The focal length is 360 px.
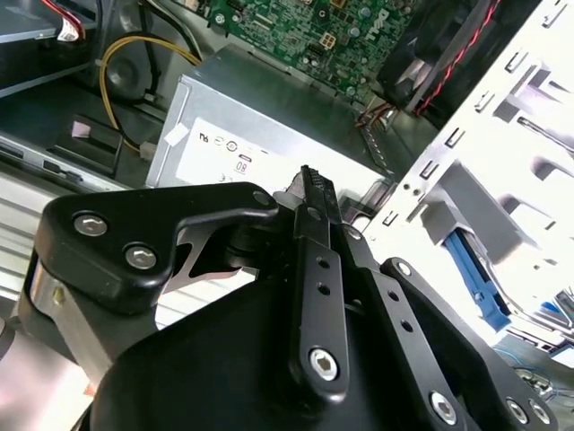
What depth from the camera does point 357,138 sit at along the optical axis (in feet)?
0.850

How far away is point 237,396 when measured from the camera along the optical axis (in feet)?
0.199

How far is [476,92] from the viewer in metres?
0.177

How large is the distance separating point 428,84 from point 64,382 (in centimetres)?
49.7

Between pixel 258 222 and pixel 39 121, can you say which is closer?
pixel 258 222

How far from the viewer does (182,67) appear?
1.096 feet

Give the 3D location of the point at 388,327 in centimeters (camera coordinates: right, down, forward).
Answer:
(2.4, 2.7, 8.3)

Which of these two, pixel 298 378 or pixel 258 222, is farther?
pixel 258 222

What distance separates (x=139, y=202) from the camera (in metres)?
0.090

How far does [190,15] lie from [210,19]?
0.79 inches

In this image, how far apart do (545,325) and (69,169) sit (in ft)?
1.227

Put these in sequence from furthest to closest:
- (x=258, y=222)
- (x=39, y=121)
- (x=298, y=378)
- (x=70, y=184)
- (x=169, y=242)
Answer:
(x=39, y=121) → (x=70, y=184) → (x=258, y=222) → (x=169, y=242) → (x=298, y=378)

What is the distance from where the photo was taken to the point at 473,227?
31.7 centimetres

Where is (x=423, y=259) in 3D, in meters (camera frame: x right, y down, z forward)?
(0.175, 0.060, 0.450)

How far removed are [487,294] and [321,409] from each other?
29.4 centimetres

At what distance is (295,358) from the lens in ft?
0.210

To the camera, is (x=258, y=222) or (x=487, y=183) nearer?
(x=258, y=222)

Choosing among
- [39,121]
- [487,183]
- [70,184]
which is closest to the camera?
[70,184]

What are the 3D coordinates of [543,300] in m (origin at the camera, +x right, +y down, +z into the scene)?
(0.352, 0.120, 0.479)

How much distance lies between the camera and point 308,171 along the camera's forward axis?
161mm

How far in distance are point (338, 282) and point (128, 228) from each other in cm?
5.3

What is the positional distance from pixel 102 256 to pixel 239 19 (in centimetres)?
28.8

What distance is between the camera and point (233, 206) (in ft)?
0.348
